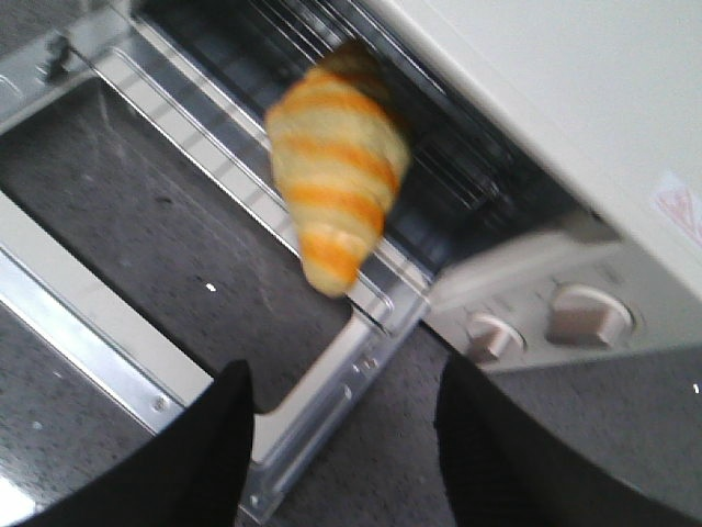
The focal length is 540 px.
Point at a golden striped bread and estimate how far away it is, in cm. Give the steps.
Position in the image: (340, 153)
Opposite edges: (312, 67), (371, 250)
Apparent span = sqrt((371 - 312)^2 + (250 - 67)^2) = 192 px
Physical span: about 10.1 cm
Distance from the camera = focal length * physical span / apparent span = 540 * 10.1 / 192 = 28.4 cm
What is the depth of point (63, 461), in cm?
28.7
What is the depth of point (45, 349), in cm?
29.9
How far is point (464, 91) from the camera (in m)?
0.211
